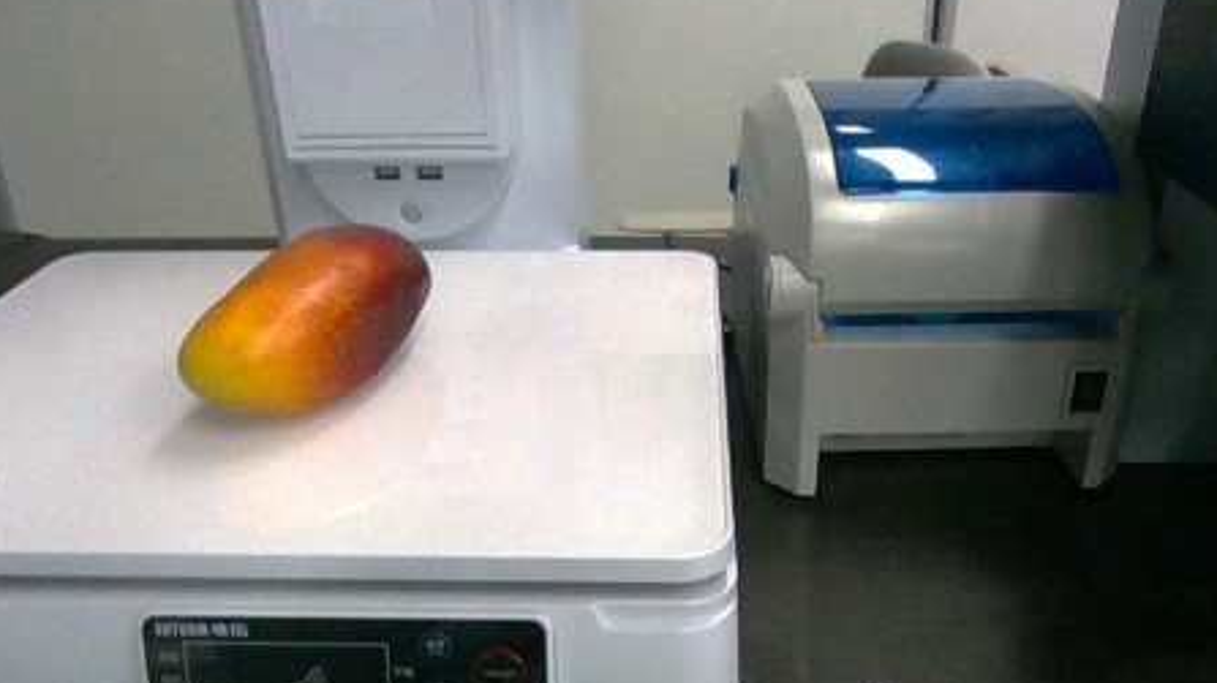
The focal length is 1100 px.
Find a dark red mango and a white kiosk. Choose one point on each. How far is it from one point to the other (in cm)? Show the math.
Dark red mango: at (306, 319), depth ≈ 40.6 cm
White kiosk: at (398, 17), depth ≈ 57.2 cm
Difference across the image ≈ 17.9 cm
Depth difference = 57.2 - 40.6 = 16.6 cm
Distance = √(difference across the image² + depth difference²) = √(17.9² + 16.6²) = 24.4 cm
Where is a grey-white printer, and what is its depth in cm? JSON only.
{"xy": [940, 278], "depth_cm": 49.0}
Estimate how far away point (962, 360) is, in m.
0.509
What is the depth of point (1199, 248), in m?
0.500
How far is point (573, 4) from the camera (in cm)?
61.9
